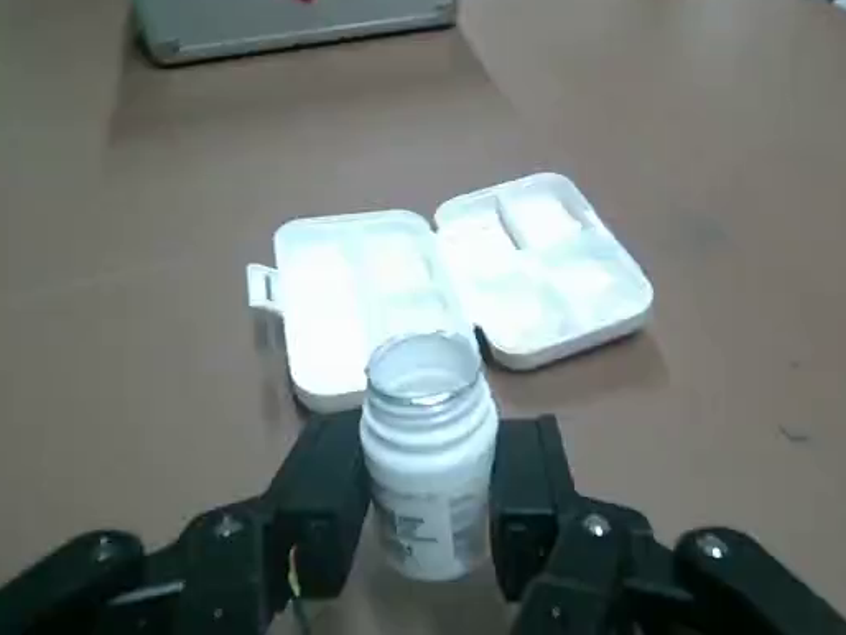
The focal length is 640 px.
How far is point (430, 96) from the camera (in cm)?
45.5
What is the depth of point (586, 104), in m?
0.444
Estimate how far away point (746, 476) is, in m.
0.233
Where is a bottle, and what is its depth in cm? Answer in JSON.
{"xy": [430, 413], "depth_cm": 12.1}
